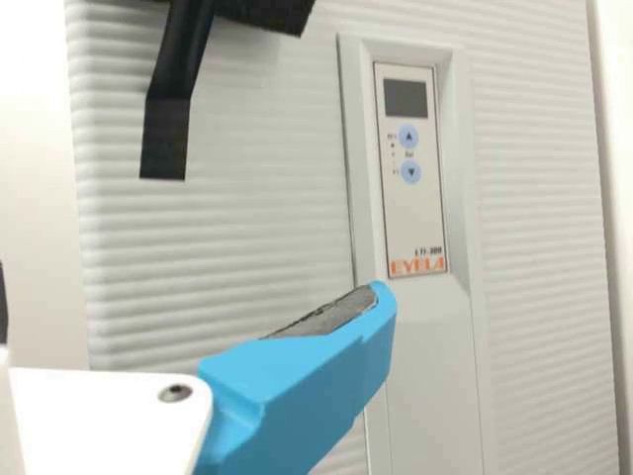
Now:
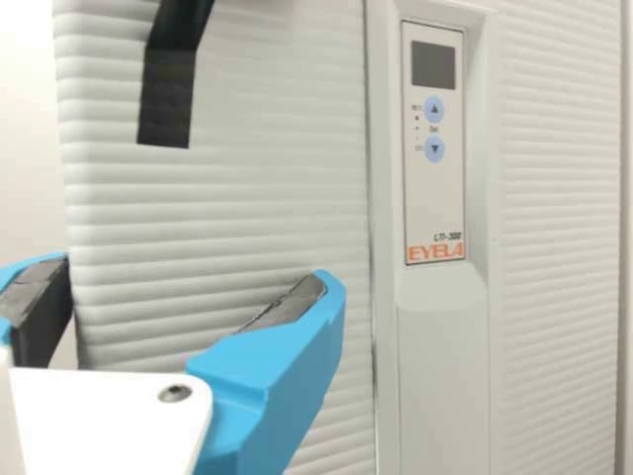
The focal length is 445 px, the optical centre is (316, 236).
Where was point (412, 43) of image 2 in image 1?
[385, 80]
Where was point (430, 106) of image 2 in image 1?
[405, 134]
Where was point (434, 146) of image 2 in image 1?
[411, 170]
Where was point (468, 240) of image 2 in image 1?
[448, 254]
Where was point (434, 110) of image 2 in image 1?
[409, 137]
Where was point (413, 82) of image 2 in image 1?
[387, 114]
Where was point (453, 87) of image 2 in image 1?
[426, 116]
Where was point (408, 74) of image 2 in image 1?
[382, 107]
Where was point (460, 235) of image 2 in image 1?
[440, 249]
